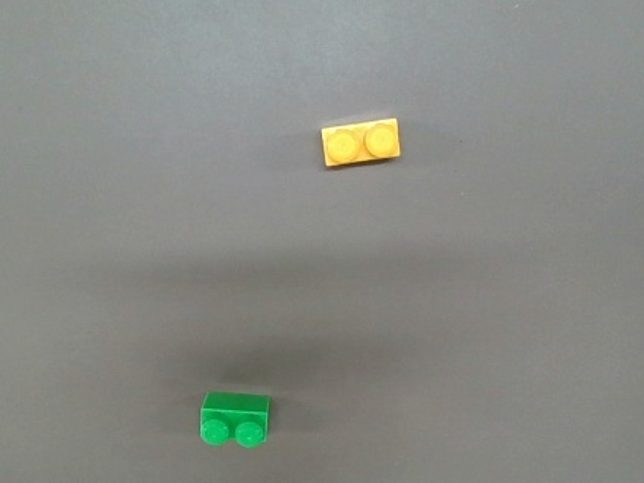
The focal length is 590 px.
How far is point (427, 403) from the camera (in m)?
0.588
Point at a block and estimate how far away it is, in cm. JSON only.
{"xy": [371, 140], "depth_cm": 48.0}
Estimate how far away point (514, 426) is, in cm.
59.5
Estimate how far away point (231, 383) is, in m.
0.583
